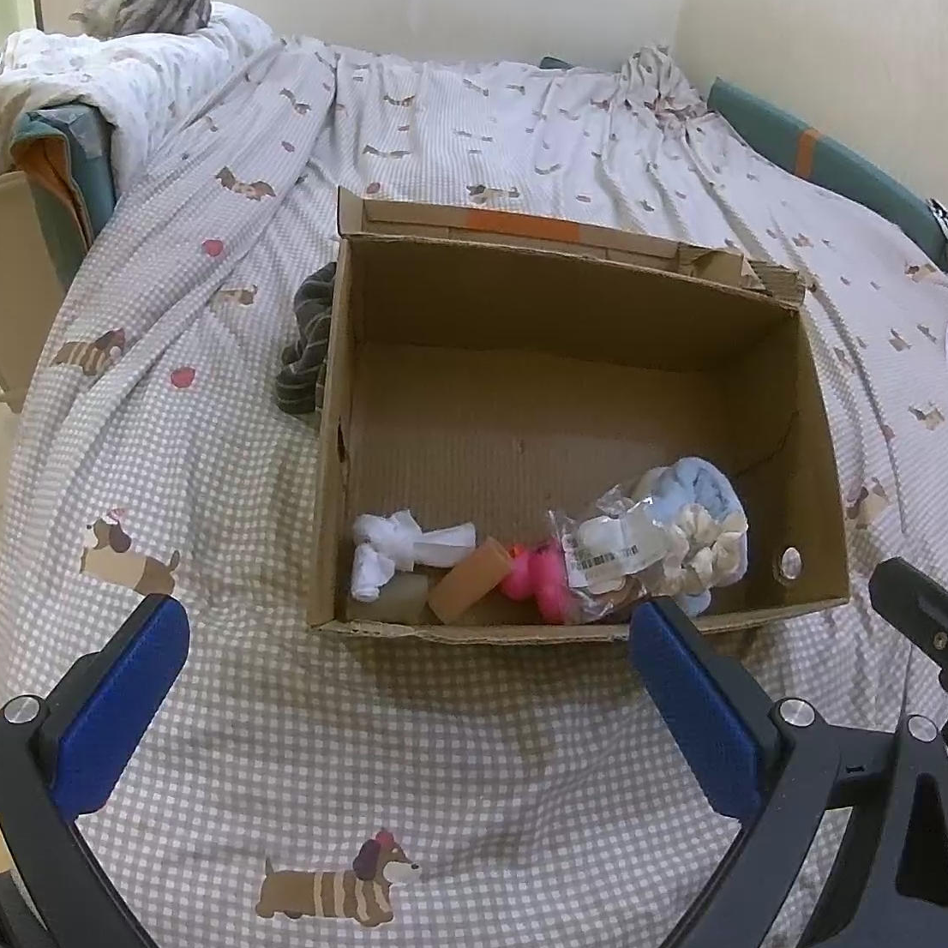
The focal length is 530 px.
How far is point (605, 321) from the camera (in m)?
0.30
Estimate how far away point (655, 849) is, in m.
0.18
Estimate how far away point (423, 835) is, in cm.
19.5
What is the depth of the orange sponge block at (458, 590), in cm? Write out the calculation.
Physical size ≈ 5.5 cm
Edge pixels: (433, 614), (506, 547)
Size in the image = √((506 - 433)² + (614 - 547)²) = 99 px
Depth = focal length × physical size / size in the image = 530 × 5.5 / 99 = 29.4 cm
